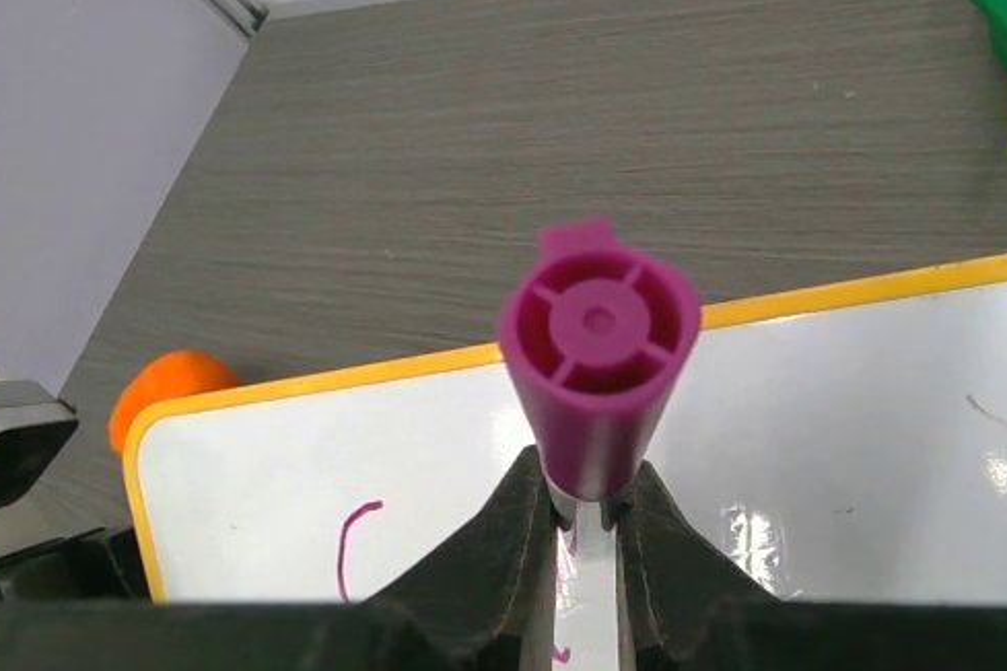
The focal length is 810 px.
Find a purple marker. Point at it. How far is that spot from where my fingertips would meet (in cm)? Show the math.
Where the fingertips would meet: pixel (587, 475), depth: about 14.9 cm
Purple marker: pixel (602, 322), depth: about 6.3 cm
Forward = object depth - fingertip depth = 6.3 - 14.9 = -8.6 cm
Right of the fingertips: about 0.3 cm
Down from the fingertips: about -2.2 cm
Straight-line distance = sqrt(forward^2 + right^2 + down^2) = sqrt((-8.6)^2 + 0.3^2 + (-2.2)^2) = 8.9 cm
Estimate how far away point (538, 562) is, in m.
0.09
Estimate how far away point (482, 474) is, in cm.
21.7
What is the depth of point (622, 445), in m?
0.08
